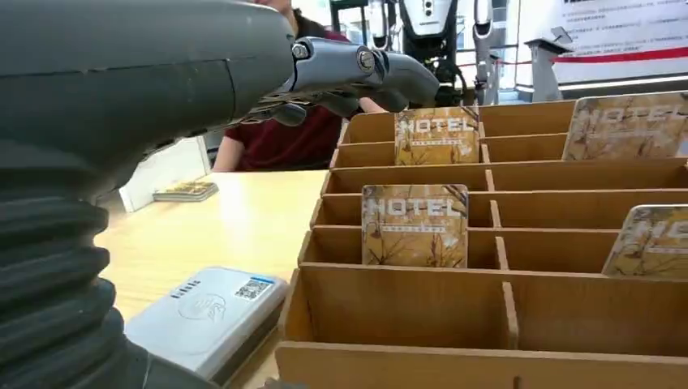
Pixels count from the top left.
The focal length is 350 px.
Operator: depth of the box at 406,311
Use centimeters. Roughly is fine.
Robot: It's roughly 17 centimeters from the lens.
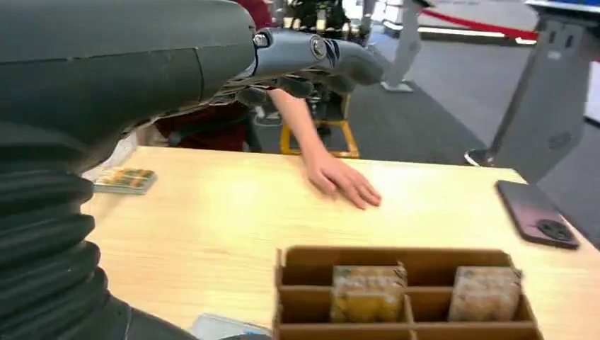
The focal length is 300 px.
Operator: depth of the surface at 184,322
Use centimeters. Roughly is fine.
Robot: It's roughly 32 centimeters from the lens.
